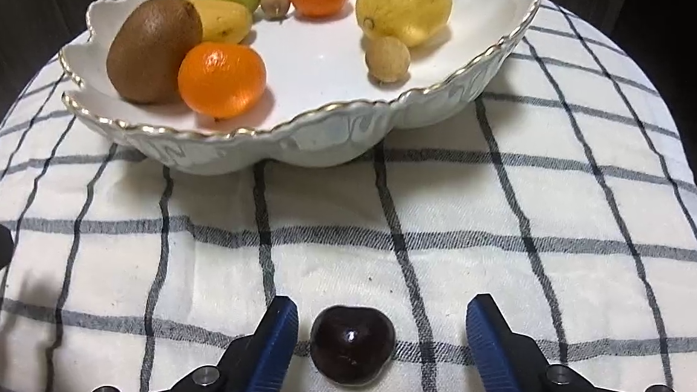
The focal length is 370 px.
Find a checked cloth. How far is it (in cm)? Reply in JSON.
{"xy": [555, 199], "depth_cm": 17.5}
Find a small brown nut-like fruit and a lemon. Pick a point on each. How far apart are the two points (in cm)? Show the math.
Small brown nut-like fruit: pixel (387, 54), depth ≈ 19.2 cm
Lemon: pixel (407, 2), depth ≈ 18.9 cm
Gap across the image ≈ 3.5 cm
Depth gap = 19.2 − 18.9 = 0.3 cm
Straight-line distance = √(gap across the image² + depth gap²) = √(3.5² + 0.3²) = 3.5 cm
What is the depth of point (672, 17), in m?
0.434
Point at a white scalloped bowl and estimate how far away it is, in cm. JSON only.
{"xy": [320, 114], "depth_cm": 10.5}
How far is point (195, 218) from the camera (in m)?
0.162
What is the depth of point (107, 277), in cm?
14.0
